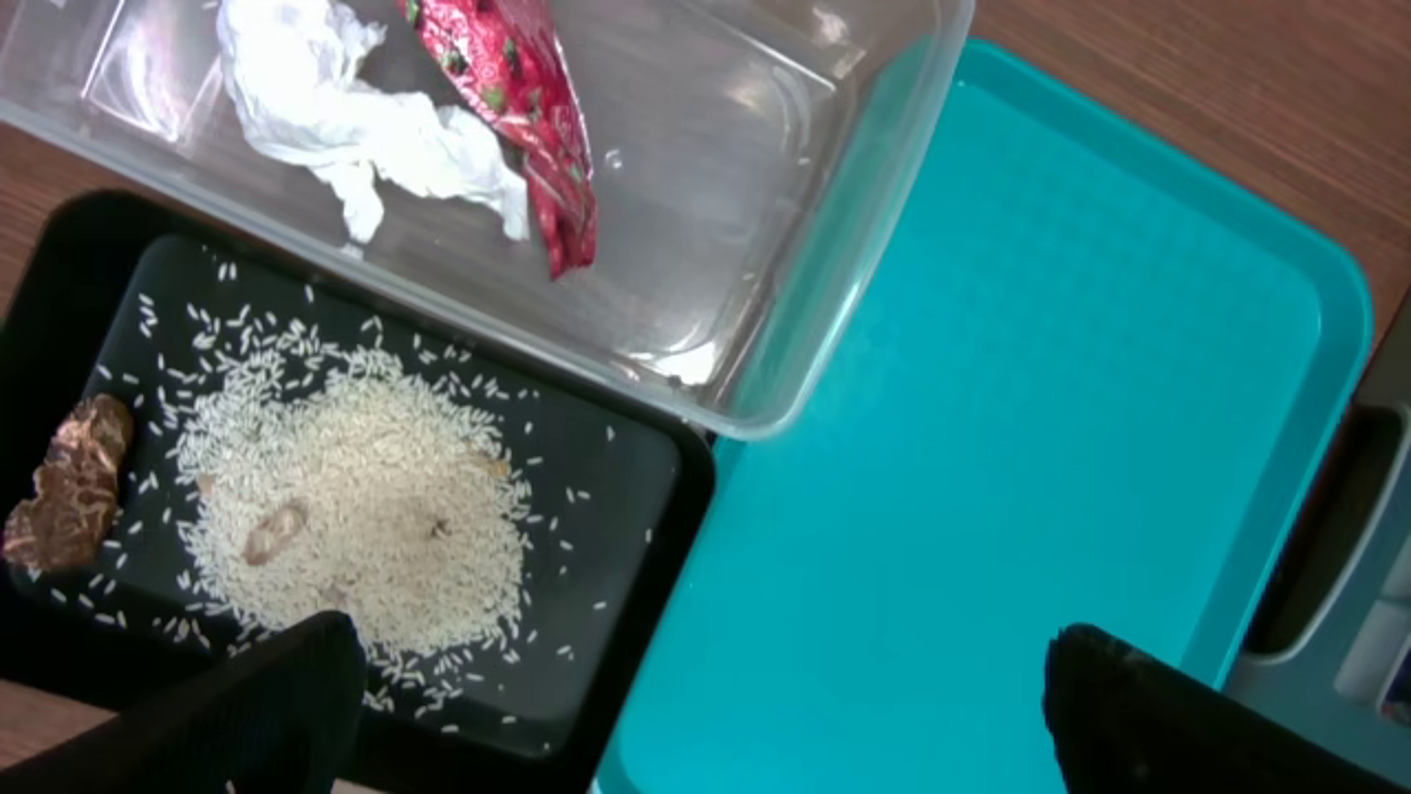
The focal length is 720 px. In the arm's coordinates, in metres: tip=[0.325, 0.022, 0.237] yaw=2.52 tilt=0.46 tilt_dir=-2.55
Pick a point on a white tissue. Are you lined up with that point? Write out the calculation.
White tissue: pixel (360, 133)
Going straight down, the gripper lands at: (618, 455)
Error right in the picture ≈ -0.103 m
Error up in the picture ≈ 0.129 m
Picture right, in the arm's axes = (cos(yaw), sin(yaw)) = (cos(2.52), sin(2.52)) = (-0.813, 0.582)
Picture up, in the arm's axes = (-sin(yaw), cos(yaw)) = (-0.582, -0.813)
Move = error right · picture right + error up · picture up = -0.103 · (-0.813, 0.582) + 0.129 · (-0.582, -0.813) = (0.009, -0.165) m
Goal = tip + move = (0.325, 0.022) + (0.009, -0.165) = (0.334, -0.143) m
Distance to move = √(0.009² + (-0.165)²) = 0.165 m
Lined up (within 0.02 m)? 0.165 ≥ 0.02, so no
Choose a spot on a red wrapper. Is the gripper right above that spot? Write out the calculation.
Red wrapper: pixel (488, 36)
Going straight down, the gripper lands at: (618, 455)
Error right in the picture ≈ -0.055 m
Error up in the picture ≈ 0.170 m
Picture right, in the arm's axes = (cos(yaw), sin(yaw)) = (cos(2.52), sin(2.52)) = (-0.813, 0.582)
Picture up, in the arm's axes = (-sin(yaw), cos(yaw)) = (-0.582, -0.813)
Move = error right · picture right + error up · picture up = -0.055 · (-0.813, 0.582) + 0.170 · (-0.582, -0.813) = (-0.054, -0.170) m
Goal = tip + move = (0.325, 0.022) + (-0.054, -0.170) = (0.271, -0.148) m
Distance to move = √((-0.054)² + (-0.170)²) = 0.178 m
Lined up (within 0.02 m)? 0.178 ≥ 0.02, so no
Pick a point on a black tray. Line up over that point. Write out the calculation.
Black tray: pixel (120, 250)
Going straight down, the gripper lands at: (618, 455)
Error right in the picture ≈ -0.203 m
Error up in the picture ≈ 0.084 m
Picture right, in the arm's axes = (cos(yaw), sin(yaw)) = (cos(2.52), sin(2.52)) = (-0.813, 0.582)
Picture up, in the arm's axes = (-sin(yaw), cos(yaw)) = (-0.582, -0.813)
Move = error right · picture right + error up · picture up = -0.203 · (-0.813, 0.582) + 0.084 · (-0.582, -0.813) = (0.116, -0.186) m
Goal = tip + move = (0.325, 0.022) + (0.116, -0.186) = (0.441, -0.164) m
Distance to move = √(0.116² + (-0.186)²) = 0.219 m
Lined up before the move (within 0.02 m)? 0.219 ≥ 0.02, so no
